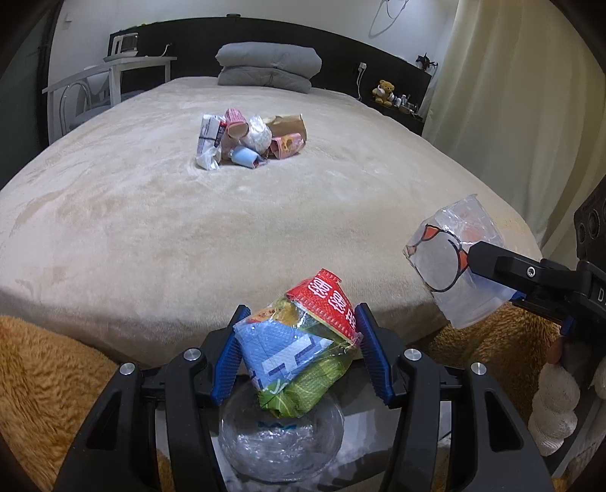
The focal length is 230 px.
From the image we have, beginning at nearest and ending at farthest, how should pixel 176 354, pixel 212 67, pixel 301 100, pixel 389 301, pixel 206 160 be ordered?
1. pixel 176 354
2. pixel 389 301
3. pixel 206 160
4. pixel 301 100
5. pixel 212 67

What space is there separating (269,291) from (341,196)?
0.537 feet

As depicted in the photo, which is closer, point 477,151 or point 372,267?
point 372,267

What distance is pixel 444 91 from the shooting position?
4.588 ft

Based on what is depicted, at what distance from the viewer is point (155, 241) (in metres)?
0.19

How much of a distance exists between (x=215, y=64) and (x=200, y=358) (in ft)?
6.82

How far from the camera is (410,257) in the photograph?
0.469 feet

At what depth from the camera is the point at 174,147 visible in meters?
0.32

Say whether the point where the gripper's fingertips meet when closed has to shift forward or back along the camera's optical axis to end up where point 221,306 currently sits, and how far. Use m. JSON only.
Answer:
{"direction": "forward", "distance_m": 0.059}

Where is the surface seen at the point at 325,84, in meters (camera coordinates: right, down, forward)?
(0.186, -1.452, 1.631)

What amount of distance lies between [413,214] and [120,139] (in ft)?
1.83

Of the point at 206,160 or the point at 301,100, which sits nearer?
the point at 206,160

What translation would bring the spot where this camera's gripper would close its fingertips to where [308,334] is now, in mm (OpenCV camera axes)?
(2, 0, -37)

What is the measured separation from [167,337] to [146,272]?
0.06m

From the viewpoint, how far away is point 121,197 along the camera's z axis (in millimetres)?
203

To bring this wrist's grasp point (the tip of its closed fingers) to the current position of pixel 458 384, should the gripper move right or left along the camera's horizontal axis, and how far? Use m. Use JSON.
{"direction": "right", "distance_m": 0.055}

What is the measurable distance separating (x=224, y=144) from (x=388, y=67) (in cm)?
221.8

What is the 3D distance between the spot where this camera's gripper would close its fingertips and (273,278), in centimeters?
8.8

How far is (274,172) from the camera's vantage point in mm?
312

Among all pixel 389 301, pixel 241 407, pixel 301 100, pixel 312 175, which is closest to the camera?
pixel 389 301

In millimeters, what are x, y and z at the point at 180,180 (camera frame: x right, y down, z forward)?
(-153, -90, 251)

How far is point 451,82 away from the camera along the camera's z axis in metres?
1.30

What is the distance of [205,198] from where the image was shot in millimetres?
241

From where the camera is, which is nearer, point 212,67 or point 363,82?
point 212,67

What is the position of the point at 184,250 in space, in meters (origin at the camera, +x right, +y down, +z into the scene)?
(-0.112, -0.002, 0.199)

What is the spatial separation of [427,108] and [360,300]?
93.12 inches

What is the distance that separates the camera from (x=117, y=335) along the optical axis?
15.8 centimetres
